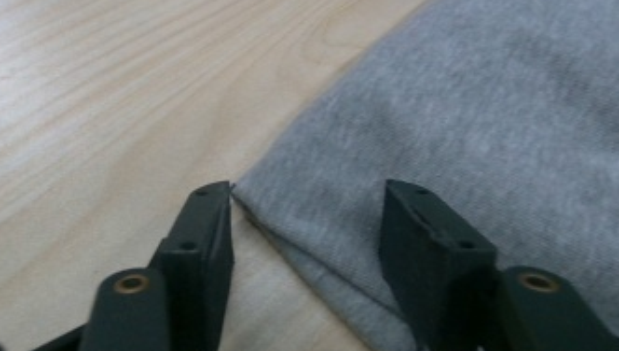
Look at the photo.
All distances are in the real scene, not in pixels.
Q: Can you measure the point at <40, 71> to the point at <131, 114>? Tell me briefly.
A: Close to 1.6 in.
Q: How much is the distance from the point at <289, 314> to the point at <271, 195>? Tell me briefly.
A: Straight line: 1.3 in.
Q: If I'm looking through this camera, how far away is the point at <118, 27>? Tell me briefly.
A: 6.0 in.
